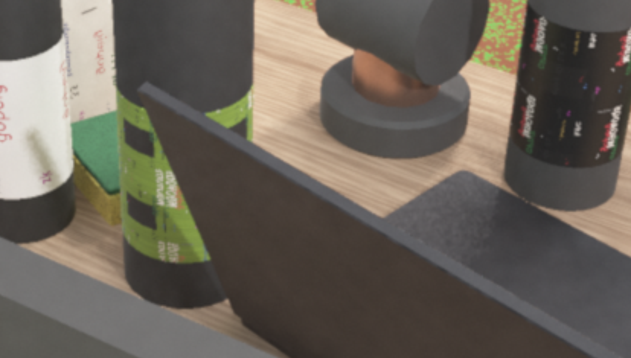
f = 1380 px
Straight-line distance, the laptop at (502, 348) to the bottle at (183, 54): 283 mm.
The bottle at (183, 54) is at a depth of 821 mm.
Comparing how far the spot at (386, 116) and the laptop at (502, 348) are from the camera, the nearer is the laptop at (502, 348).
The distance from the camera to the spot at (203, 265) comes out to 917 mm.
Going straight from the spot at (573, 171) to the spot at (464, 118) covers 117 mm.
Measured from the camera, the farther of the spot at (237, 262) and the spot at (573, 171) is the spot at (573, 171).
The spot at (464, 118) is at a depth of 1103 mm.
